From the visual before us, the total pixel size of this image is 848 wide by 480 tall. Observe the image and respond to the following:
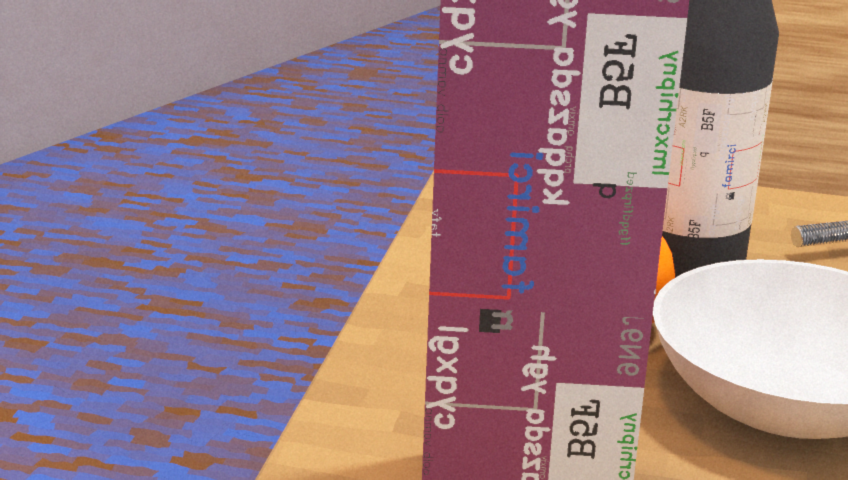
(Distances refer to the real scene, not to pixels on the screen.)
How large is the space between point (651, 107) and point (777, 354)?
0.263m

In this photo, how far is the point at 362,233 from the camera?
2.860 m

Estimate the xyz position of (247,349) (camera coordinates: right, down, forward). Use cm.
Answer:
(-30.0, 18.6, 243.1)

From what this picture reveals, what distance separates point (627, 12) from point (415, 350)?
27.6cm

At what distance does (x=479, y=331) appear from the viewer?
1.603 feet

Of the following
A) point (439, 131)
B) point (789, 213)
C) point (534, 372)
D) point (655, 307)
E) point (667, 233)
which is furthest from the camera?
point (789, 213)

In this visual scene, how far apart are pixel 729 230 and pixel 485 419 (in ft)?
0.823

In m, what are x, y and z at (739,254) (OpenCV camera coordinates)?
(0.159, 0.007, 0.720)

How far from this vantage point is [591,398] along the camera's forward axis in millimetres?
497

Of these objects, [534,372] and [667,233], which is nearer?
[534,372]

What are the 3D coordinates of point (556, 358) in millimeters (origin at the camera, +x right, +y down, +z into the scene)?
(45, 41, 491)

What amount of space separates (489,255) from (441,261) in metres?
0.016

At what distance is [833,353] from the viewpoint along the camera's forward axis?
670 millimetres

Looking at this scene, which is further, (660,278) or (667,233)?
(667,233)

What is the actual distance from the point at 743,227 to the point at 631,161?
0.272m

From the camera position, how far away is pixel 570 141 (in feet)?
1.499

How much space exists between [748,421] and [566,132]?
0.671 feet

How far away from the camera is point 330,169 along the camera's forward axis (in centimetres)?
315.1

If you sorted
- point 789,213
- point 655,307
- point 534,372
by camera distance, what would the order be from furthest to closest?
point 789,213, point 655,307, point 534,372

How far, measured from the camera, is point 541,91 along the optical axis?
0.450 m

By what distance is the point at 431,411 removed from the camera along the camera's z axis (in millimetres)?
503

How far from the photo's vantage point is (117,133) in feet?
10.832
